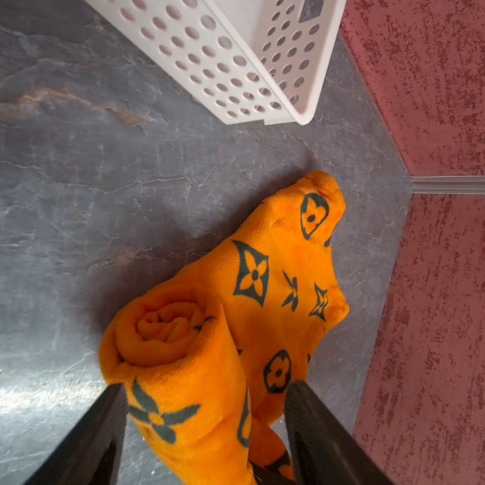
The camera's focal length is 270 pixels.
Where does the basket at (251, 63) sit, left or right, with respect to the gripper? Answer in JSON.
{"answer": "right"}
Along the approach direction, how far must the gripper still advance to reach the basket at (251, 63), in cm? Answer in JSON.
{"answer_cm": 13.8}
